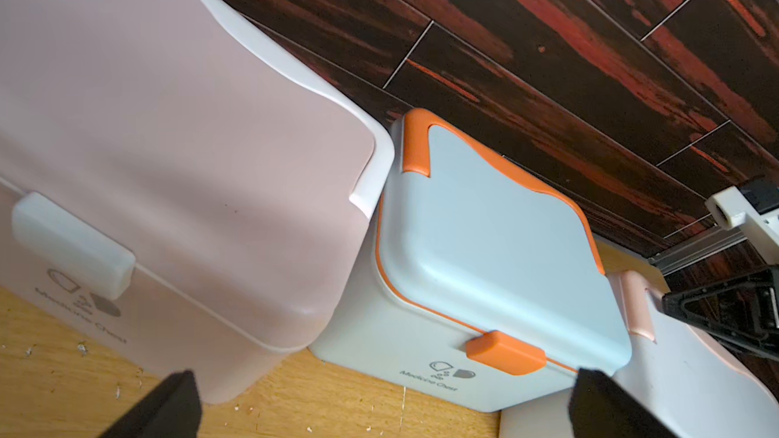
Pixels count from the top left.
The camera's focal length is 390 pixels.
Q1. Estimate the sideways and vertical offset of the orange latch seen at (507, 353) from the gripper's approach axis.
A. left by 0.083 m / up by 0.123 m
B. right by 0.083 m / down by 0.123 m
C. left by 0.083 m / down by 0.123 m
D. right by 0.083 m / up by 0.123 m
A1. B.

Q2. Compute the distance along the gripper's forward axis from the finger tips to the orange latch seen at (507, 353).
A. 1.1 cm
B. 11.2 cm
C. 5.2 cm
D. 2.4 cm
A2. B.

